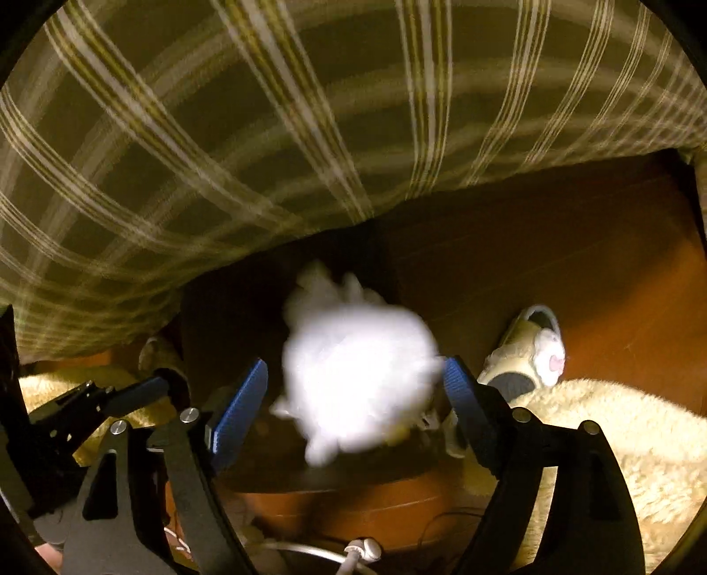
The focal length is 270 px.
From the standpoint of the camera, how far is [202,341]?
0.21 metres

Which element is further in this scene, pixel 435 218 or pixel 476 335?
pixel 435 218

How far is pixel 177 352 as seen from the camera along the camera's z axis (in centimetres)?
48.8

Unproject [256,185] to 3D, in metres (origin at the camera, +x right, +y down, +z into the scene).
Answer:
(-0.037, -0.041, 0.095)

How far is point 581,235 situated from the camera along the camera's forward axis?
0.36 metres

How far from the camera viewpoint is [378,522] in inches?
13.57

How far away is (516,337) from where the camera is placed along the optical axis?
0.31 meters

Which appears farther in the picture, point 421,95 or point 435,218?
point 435,218

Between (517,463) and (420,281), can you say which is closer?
(517,463)

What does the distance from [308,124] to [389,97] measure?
0.089ft

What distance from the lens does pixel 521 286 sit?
36.7cm

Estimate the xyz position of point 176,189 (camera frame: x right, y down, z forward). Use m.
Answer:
(-0.061, -0.036, 0.075)

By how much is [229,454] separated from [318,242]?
15.7cm

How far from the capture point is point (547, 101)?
2.85 inches

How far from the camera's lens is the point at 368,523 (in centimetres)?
34.7

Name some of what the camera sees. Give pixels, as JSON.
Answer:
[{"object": "blurred white plush toy", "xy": [358, 376]}]

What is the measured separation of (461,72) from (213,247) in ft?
0.45

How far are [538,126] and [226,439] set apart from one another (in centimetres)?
18.6
